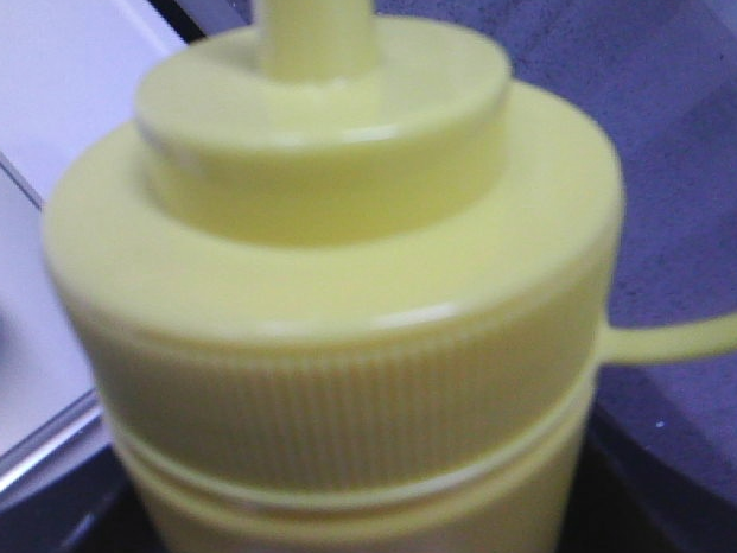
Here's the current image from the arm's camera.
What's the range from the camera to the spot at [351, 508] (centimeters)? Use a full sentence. The depth of the spot at [351, 508] is 7.1 cm.
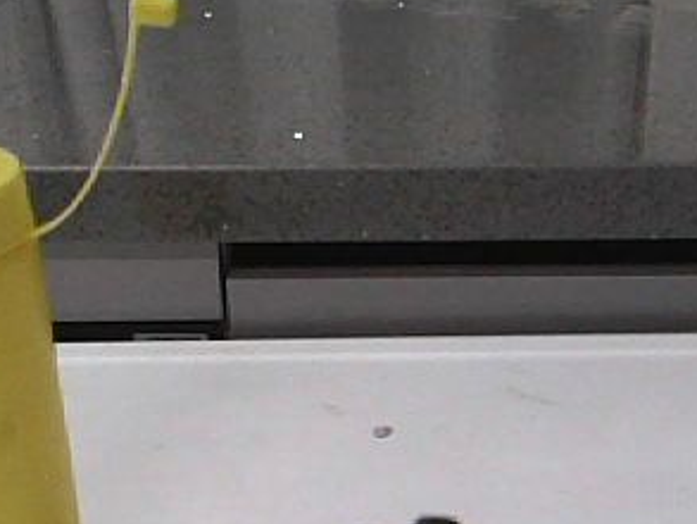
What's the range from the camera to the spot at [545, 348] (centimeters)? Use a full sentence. The depth of the spot at [545, 348] is 59.2 cm.
